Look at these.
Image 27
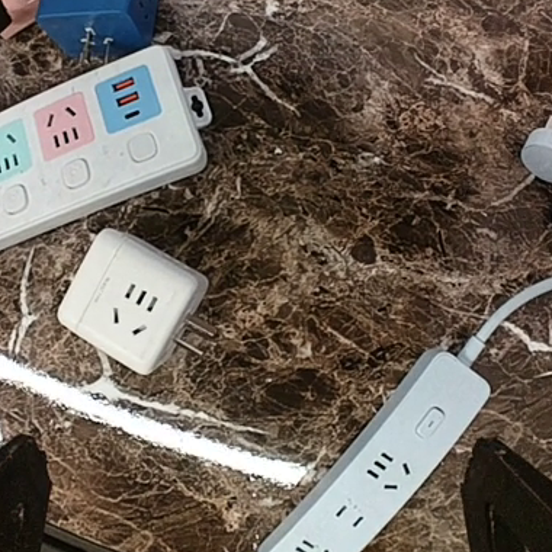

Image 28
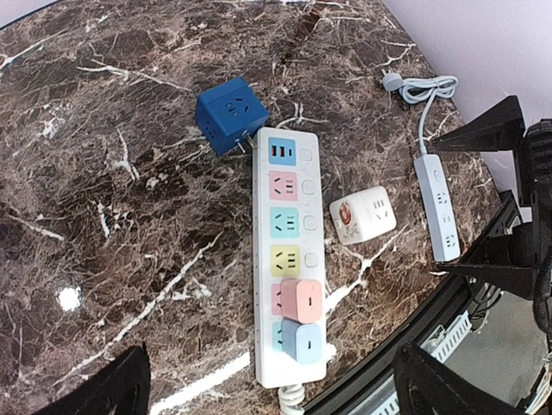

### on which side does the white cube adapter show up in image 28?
right

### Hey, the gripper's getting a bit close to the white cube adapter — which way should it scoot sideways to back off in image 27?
right

